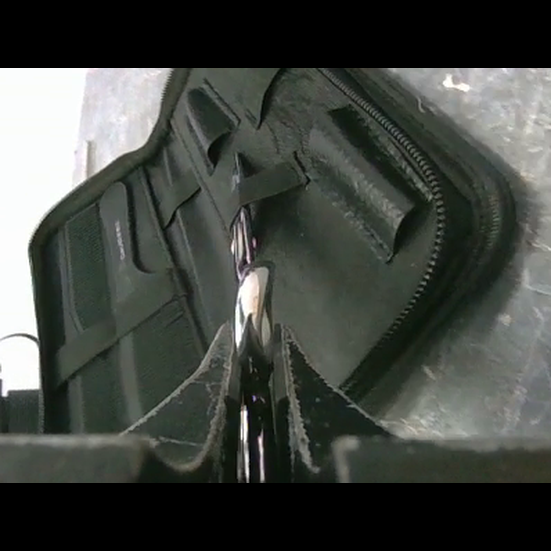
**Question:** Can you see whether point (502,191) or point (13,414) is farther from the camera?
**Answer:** point (13,414)

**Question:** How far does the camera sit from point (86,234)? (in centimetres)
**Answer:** about 37.7 centimeters

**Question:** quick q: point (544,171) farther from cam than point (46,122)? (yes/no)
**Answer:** no

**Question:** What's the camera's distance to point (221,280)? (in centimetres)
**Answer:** about 25.3 centimeters

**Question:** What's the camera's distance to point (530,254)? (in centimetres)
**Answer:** about 12.4 centimeters

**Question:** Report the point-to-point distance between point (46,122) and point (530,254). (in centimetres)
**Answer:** about 77.9 centimeters

